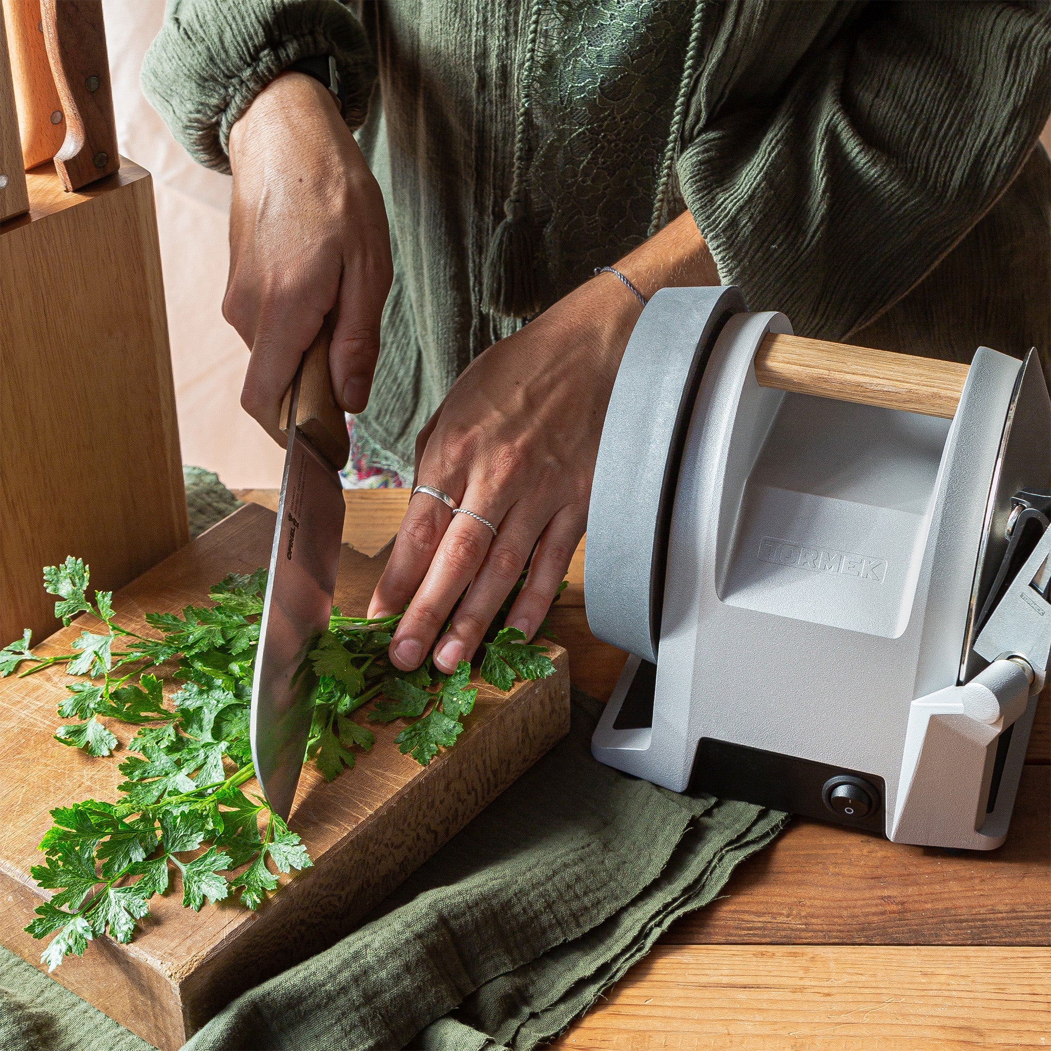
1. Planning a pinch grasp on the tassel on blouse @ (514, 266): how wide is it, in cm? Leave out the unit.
2.8
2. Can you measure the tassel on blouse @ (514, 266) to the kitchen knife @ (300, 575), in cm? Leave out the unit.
25.3
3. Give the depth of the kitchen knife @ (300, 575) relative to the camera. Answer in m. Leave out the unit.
0.619
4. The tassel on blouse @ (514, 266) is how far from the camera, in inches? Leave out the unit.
31.8
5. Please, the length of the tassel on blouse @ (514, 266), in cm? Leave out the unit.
5.7
